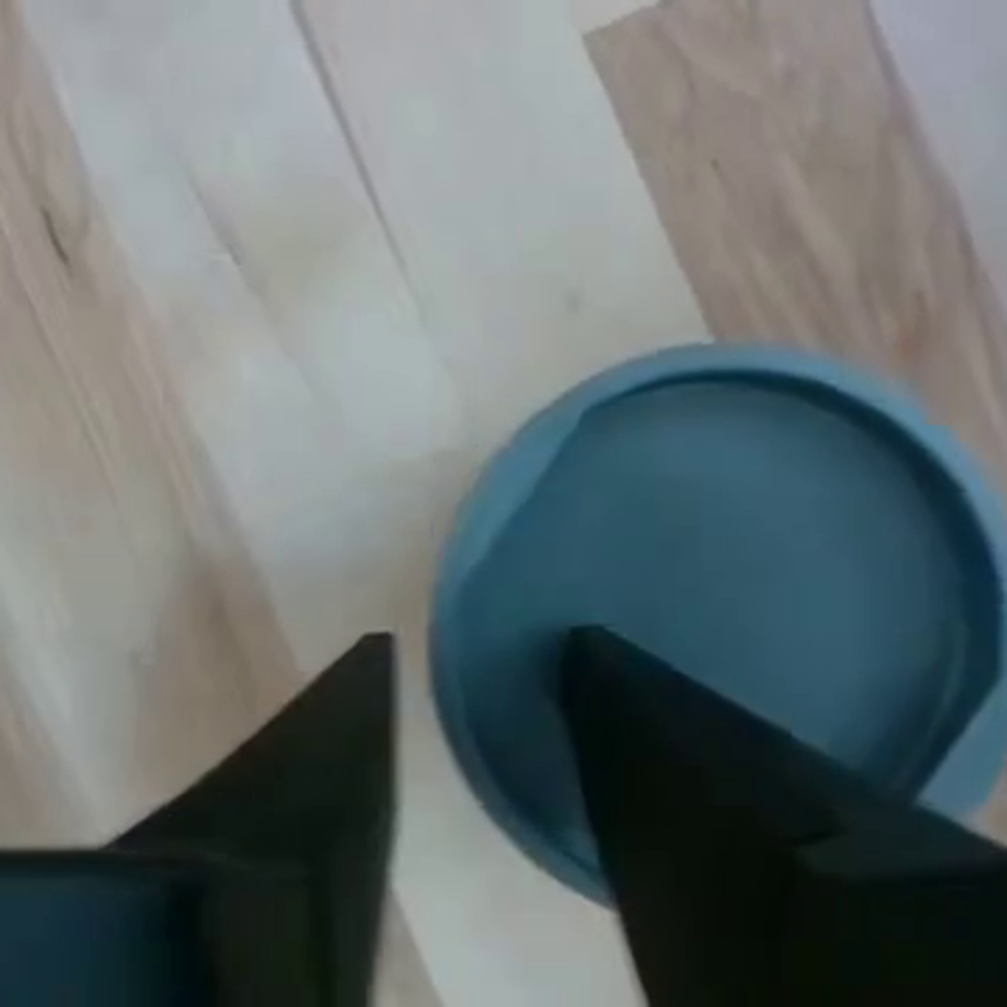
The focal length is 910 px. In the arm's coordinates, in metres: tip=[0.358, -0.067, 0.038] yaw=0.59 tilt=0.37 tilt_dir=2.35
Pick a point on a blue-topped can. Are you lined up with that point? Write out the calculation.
Blue-topped can: at (751, 572)
Spot straight below the gripper: (481, 670)
Error right in the picture ~ 0.034 m
Error up in the picture ~ 0.012 m
Picture right, in the arm's axes = (cos(yaw), sin(yaw)) = (cos(0.59), sin(0.59)) = (0.831, 0.556)
Picture up, in the arm's axes = (-sin(yaw), cos(yaw)) = (-0.556, 0.831)
Move = error right * picture right + error up * picture up = 0.034 * (0.831, 0.556) + 0.012 * (-0.556, 0.831) = (0.022, 0.029) m
Target = tip + move = (0.358, -0.067) + (0.022, 0.029) = (0.380, -0.038) m
Length of the move = sqrt(0.022**2 + 0.029**2) = 0.036 m
Lined up (within 0.02 m)? 0.036 >= 0.02, so no
